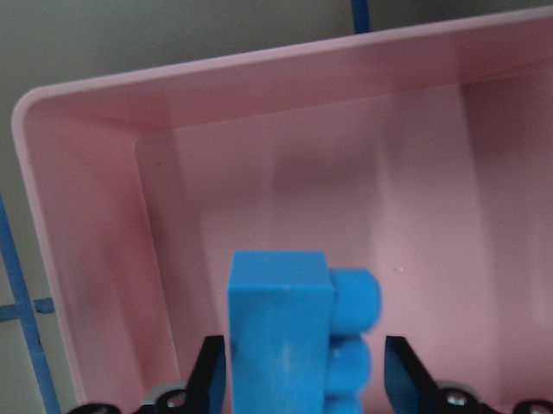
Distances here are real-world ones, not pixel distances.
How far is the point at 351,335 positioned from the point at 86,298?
116 mm

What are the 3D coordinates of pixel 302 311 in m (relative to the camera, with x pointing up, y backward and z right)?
(-0.039, -0.148, 0.007)

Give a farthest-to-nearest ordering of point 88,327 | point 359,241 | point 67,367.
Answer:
point 67,367, point 359,241, point 88,327

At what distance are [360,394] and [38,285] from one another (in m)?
0.24

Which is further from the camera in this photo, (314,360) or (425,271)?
(425,271)

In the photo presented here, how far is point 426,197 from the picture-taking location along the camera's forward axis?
0.870 ft

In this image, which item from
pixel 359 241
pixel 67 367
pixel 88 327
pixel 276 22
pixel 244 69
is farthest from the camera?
pixel 67 367

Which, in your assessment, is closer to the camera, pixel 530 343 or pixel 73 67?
pixel 73 67

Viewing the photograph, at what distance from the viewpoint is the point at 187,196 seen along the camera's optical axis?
0.852 feet

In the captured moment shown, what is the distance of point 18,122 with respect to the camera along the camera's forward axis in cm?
15.0

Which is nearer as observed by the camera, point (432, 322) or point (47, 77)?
point (47, 77)

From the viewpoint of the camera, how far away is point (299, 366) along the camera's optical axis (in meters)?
0.16

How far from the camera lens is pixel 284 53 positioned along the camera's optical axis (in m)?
0.14

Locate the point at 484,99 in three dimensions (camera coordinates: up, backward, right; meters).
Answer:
(0.067, -0.253, 0.126)

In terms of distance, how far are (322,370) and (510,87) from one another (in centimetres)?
21.0

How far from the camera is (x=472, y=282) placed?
27.8 cm

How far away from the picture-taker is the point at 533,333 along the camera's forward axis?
28.6cm

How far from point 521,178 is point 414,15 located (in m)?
0.13

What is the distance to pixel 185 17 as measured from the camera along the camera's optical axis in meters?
0.24

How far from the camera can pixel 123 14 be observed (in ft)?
0.80

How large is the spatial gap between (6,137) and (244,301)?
0.21 meters

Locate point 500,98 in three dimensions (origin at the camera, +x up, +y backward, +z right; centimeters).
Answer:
(6.7, -25.3, 13.6)

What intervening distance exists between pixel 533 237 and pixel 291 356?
0.676 ft
